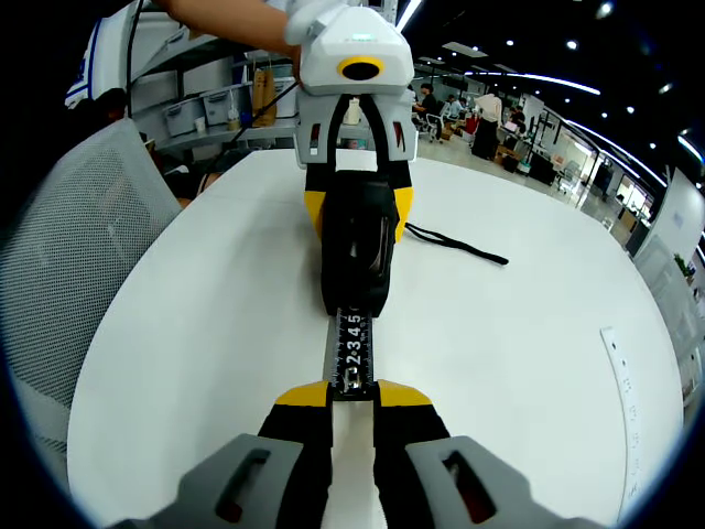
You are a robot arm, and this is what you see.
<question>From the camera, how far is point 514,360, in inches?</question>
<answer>about 5.8 inches</answer>
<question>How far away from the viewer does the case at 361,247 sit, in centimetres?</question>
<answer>about 14.0 centimetres</answer>
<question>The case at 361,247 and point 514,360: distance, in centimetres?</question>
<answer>about 15.4 centimetres</answer>
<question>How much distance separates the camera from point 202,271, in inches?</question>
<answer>about 7.5 inches</answer>
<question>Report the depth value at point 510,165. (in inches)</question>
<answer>about 135.4 inches</answer>
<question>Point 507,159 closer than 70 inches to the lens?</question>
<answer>nope</answer>
